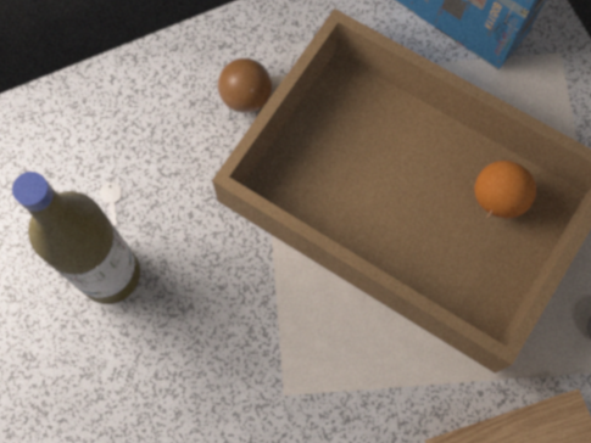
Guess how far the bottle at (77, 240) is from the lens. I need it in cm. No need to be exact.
75 cm.
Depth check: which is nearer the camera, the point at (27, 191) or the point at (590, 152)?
The point at (27, 191).
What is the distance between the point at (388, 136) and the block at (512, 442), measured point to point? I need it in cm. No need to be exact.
39 cm.
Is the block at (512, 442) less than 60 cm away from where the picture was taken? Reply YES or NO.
NO.
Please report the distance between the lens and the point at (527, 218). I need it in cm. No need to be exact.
97 cm.
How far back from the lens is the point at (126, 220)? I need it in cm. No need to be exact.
97 cm.
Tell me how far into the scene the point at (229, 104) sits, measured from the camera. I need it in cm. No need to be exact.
98 cm.
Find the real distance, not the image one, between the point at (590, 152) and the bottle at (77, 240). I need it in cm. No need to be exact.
57 cm.
